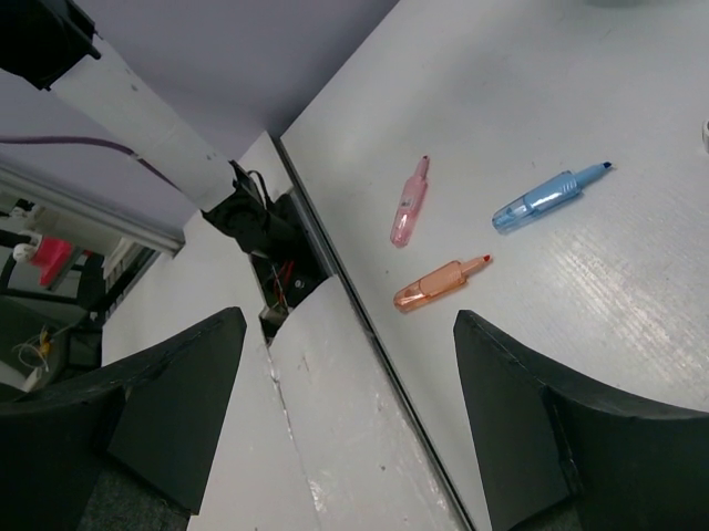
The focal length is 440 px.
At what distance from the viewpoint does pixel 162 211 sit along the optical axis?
0.848m

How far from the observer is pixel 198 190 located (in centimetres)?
49.0

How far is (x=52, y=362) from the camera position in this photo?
221.5 cm

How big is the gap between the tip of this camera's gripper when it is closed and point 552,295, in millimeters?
285

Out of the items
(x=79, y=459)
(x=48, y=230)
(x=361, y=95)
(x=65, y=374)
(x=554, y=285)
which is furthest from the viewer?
(x=65, y=374)

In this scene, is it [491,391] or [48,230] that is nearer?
[491,391]

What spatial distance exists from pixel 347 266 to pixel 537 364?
467 mm

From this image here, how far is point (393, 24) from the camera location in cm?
68.9

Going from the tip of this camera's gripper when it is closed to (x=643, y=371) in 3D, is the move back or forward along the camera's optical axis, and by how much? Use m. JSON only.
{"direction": "forward", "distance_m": 0.167}

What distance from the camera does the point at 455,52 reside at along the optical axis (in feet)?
1.871

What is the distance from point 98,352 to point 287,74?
2515 mm

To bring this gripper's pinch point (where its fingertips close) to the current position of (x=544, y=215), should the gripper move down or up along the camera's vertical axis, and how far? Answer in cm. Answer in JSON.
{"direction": "up", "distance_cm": 6.4}

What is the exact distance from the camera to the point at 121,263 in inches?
41.68

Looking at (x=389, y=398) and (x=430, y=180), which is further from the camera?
(x=430, y=180)

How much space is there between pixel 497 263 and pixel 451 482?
204 millimetres

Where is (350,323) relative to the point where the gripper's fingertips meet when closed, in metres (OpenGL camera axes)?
(-0.010, -0.052, -0.359)

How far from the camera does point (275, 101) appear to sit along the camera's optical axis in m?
0.787

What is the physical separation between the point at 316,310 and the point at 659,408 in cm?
49.8

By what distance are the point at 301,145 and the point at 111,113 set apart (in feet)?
1.182

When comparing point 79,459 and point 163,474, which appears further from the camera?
point 163,474

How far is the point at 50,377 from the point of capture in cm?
214.9

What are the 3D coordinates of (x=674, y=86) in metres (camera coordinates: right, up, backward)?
(0.271, 0.154, -0.376)

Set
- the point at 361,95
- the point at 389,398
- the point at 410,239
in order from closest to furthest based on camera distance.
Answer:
the point at 389,398 < the point at 410,239 < the point at 361,95

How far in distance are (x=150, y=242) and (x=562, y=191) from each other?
0.749 meters

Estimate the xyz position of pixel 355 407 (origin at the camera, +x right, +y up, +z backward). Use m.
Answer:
(-0.010, -0.155, -0.462)

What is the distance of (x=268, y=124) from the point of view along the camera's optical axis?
81.2 centimetres

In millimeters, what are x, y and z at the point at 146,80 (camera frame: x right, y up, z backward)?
(-347, 291, -686)
